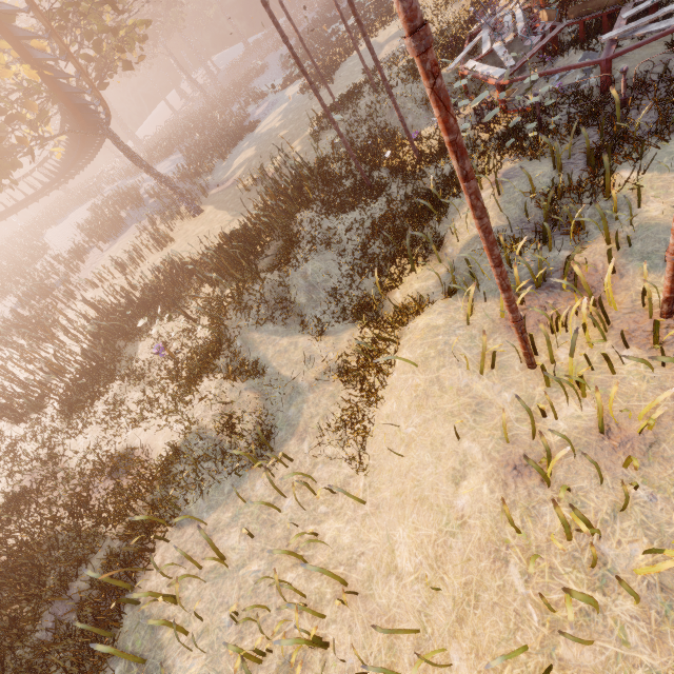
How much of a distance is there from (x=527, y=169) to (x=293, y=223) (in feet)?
26.3

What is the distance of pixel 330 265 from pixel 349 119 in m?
10.3

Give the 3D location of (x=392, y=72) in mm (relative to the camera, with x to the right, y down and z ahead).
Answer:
(2930, -14036, 17859)

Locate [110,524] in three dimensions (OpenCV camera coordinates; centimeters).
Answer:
(-584, 484, 867)

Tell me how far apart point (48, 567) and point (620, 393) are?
42.2ft

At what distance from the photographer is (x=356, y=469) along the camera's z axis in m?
7.45

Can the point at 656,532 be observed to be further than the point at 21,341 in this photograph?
No

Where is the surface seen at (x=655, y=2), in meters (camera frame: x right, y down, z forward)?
(8.54, -8.97, 9.04)

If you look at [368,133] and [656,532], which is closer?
[656,532]

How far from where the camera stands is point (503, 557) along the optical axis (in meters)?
4.66

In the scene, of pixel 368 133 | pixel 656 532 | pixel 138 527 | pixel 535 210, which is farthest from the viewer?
pixel 368 133

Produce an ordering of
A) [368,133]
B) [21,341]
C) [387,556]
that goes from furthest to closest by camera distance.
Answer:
[21,341] → [368,133] → [387,556]

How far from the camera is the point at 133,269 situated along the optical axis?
2039 cm

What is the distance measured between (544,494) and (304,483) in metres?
4.49

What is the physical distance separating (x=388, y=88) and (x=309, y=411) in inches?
431

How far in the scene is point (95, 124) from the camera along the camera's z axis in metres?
18.8

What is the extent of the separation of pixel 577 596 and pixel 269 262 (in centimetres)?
1292

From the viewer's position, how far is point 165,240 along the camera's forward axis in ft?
67.9

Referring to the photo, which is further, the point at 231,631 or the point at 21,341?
the point at 21,341

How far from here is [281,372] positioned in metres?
10.0

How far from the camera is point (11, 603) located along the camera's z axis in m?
8.02

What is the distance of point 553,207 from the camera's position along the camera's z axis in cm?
841

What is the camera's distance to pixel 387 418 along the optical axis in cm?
761
